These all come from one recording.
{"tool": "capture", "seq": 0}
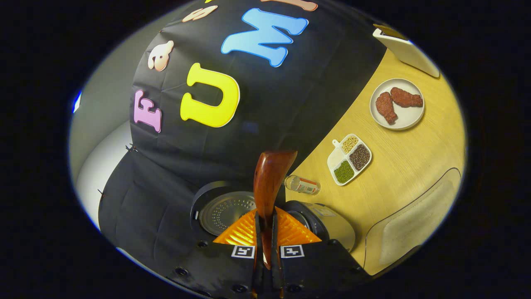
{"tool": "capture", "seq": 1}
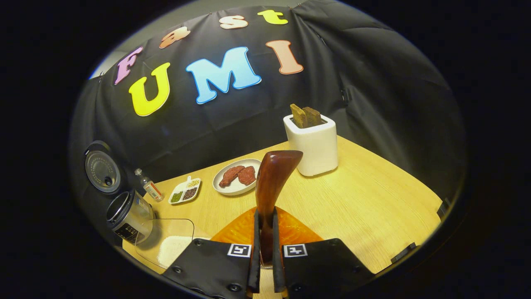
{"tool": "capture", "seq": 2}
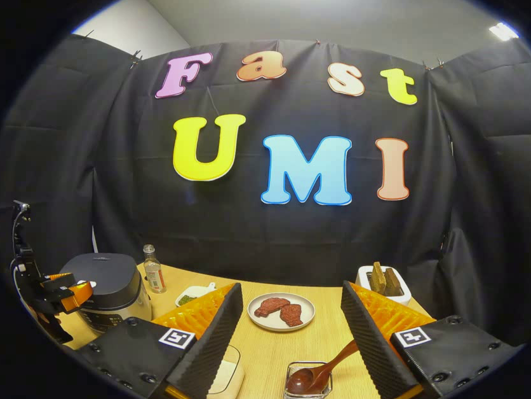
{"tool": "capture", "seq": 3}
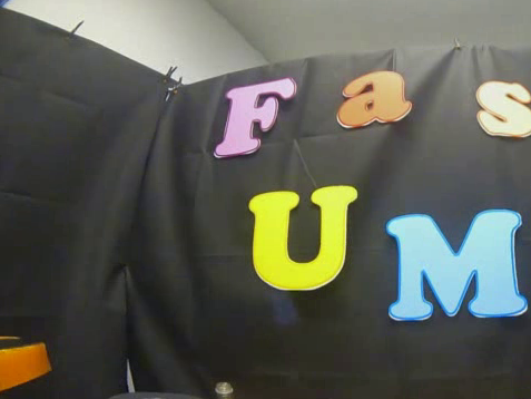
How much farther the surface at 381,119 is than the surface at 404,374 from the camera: 299 millimetres.
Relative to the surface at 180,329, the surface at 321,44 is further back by 1974 millimetres.
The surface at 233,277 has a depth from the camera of 1085 millimetres.
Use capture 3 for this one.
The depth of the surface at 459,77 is 1021 millimetres.
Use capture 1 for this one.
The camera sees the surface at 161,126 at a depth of 578 millimetres.
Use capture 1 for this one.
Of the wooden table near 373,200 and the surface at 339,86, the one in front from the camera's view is the wooden table near 373,200.
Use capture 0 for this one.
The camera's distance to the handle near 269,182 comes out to 103 millimetres.
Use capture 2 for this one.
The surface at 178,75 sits 851 millimetres from the camera.
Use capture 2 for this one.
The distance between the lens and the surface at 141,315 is 348 millimetres.
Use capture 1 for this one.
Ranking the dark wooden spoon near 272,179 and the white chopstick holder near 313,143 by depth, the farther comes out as the white chopstick holder.
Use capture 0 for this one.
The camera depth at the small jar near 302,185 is 454 millimetres.
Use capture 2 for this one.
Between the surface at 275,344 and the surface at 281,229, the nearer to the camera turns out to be the surface at 275,344.
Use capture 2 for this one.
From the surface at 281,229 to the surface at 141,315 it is 631 millimetres.
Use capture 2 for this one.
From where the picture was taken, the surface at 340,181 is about 793 millimetres away.
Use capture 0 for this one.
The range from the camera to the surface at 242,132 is 657 millimetres.
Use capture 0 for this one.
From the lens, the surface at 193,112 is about 599 millimetres away.
